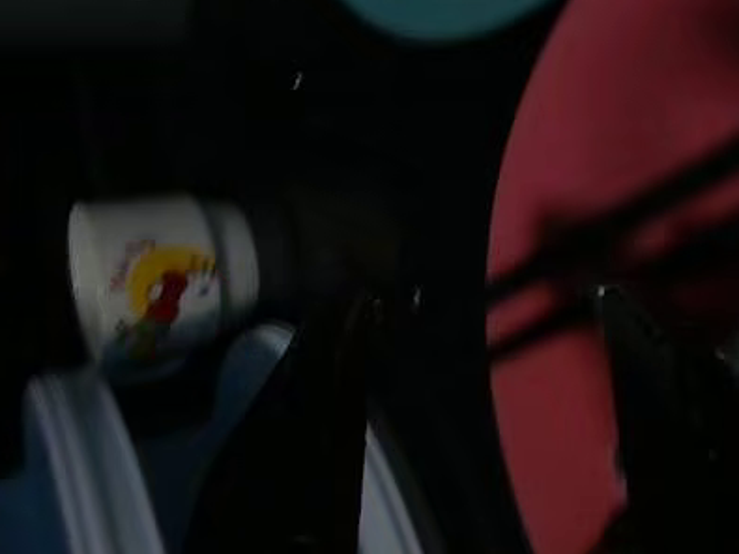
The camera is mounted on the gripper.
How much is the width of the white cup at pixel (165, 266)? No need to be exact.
10 centimeters
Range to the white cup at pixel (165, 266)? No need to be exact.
36 centimeters
